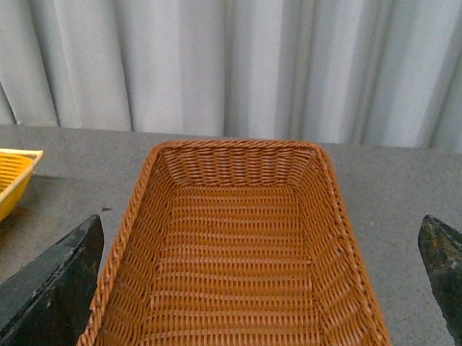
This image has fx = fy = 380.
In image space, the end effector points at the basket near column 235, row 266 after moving down.
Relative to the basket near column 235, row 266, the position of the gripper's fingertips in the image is higher.
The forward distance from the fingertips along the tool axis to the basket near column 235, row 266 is 22.5 cm.
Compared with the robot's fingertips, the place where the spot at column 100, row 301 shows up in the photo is lower.
